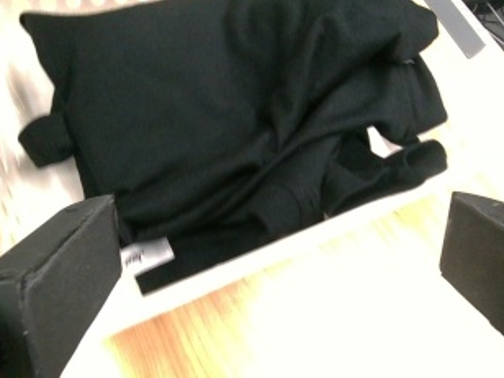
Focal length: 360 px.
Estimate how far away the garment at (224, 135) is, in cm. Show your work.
Actual size ≈ 23.4 cm
Opposite edges: (32, 159), (445, 108)
Size in pixels = √((445 − 32)² + (159 − 108)²) = 416 px
Depth = focal length × actual size ÷ size in pixels = 360 × 23.4 ÷ 416 = 20.2 cm
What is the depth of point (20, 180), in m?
0.19
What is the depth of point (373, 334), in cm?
21.4
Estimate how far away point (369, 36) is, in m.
0.17
